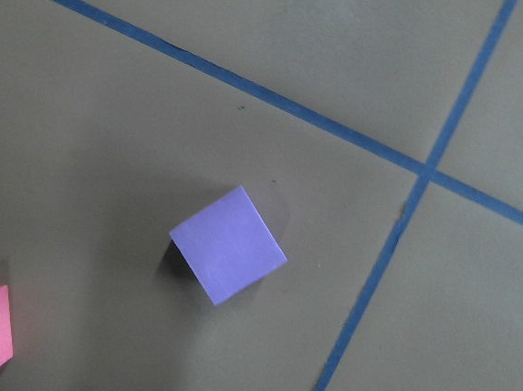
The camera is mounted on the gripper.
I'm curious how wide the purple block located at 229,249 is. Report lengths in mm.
58 millimetres
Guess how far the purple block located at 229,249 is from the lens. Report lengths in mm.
287 millimetres
